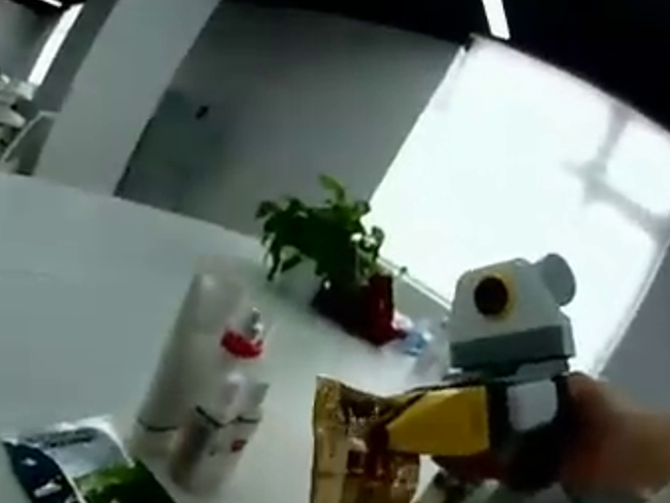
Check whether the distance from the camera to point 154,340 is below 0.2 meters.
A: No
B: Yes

A

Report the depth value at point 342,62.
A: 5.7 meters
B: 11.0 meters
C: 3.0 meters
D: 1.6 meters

C

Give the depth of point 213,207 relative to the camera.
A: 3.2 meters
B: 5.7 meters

A

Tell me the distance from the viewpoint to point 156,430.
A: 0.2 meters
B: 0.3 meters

B

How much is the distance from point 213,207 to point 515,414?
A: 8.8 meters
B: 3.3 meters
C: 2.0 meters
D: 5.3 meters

B

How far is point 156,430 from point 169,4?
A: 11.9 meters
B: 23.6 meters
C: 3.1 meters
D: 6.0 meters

C

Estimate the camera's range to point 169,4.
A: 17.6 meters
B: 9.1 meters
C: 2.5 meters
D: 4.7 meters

C

